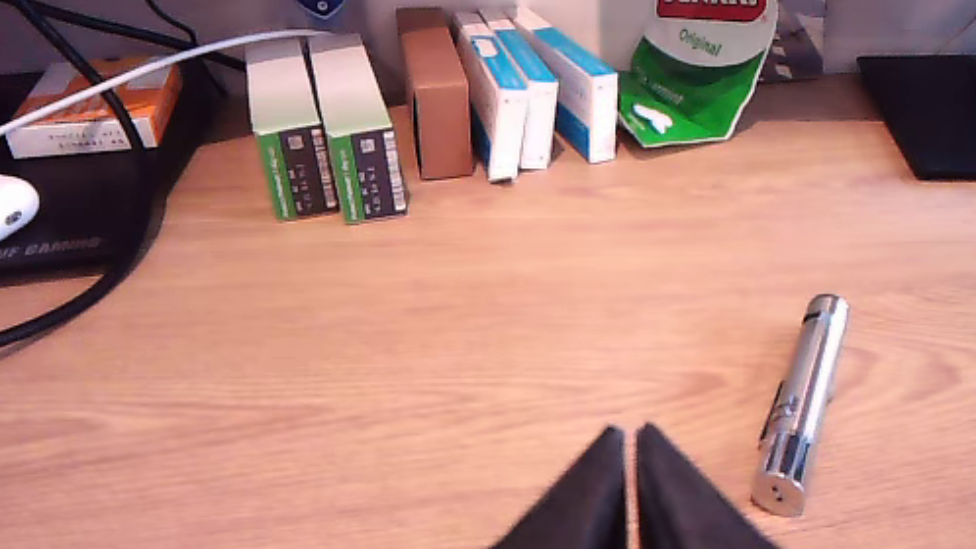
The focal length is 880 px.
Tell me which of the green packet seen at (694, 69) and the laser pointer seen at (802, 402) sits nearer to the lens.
the laser pointer
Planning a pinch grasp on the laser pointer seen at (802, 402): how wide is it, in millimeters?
roughly 17mm
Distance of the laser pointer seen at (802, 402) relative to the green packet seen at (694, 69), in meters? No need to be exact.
roughly 0.33m
